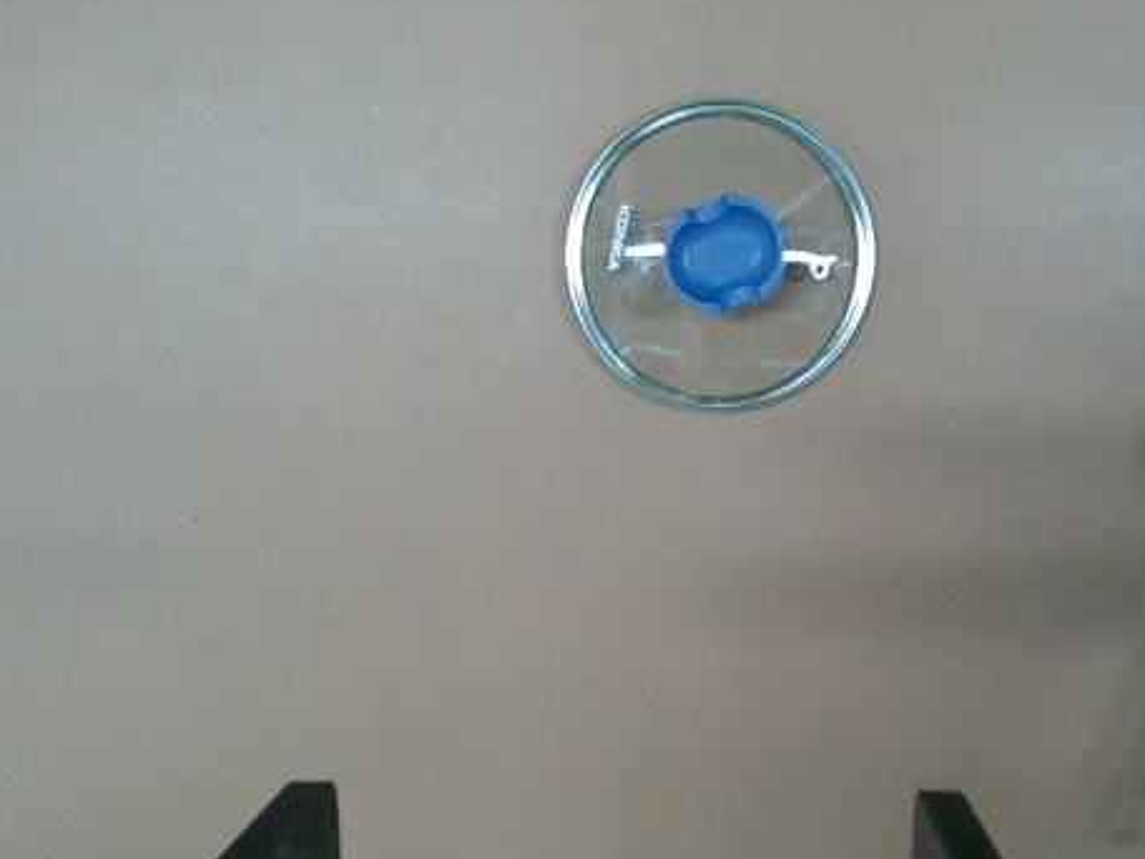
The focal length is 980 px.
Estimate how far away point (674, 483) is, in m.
0.575
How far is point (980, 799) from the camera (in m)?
0.616
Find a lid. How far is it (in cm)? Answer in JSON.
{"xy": [721, 239], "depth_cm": 50.7}
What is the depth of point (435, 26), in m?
0.528
